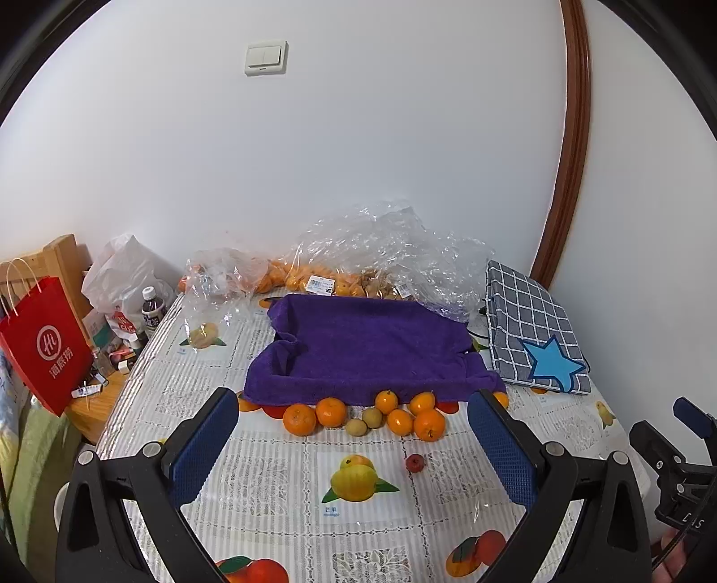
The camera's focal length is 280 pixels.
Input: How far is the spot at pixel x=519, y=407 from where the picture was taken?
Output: 37.1 centimeters
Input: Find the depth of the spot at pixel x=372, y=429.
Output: 33.5 centimeters
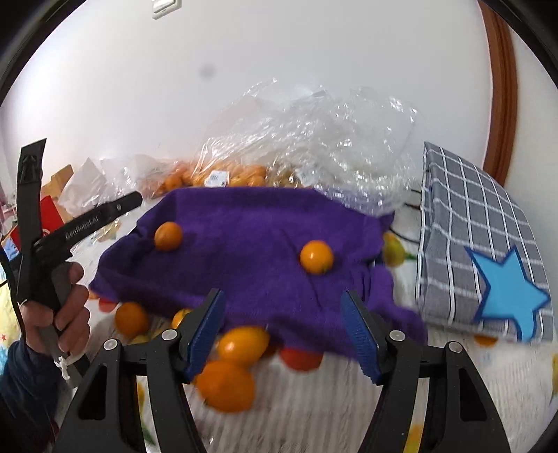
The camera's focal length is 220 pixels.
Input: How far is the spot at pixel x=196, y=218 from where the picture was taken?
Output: 32.7 centimeters
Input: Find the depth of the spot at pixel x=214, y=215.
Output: 32.9 centimeters
